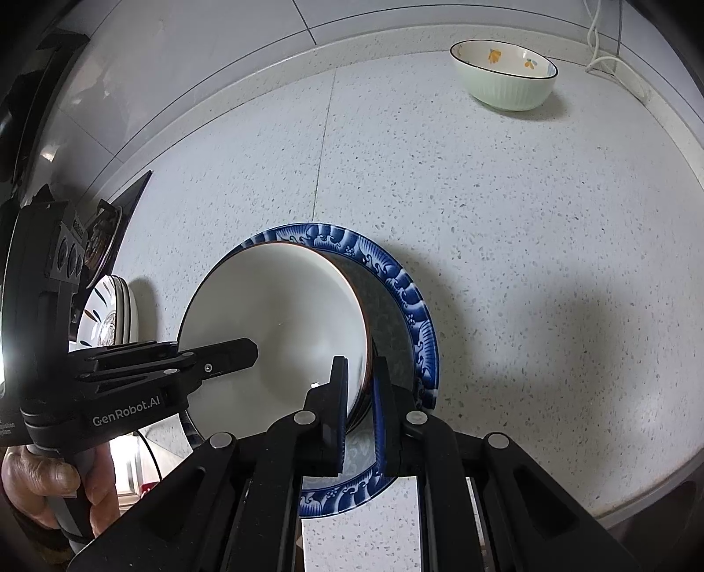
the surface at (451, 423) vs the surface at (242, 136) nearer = the surface at (451, 423)
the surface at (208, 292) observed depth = 15.4 cm
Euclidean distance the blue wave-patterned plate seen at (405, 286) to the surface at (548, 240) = 12.5 cm
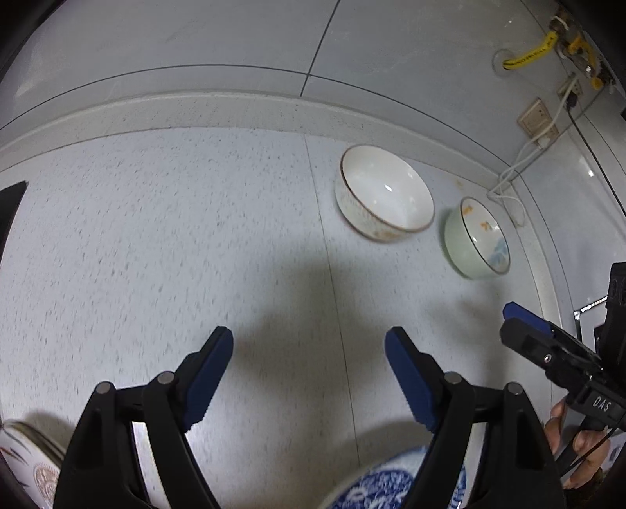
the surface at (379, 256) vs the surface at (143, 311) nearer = the surface at (143, 311)
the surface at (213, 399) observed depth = 15.2 cm
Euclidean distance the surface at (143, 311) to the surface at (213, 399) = 9.0 cm
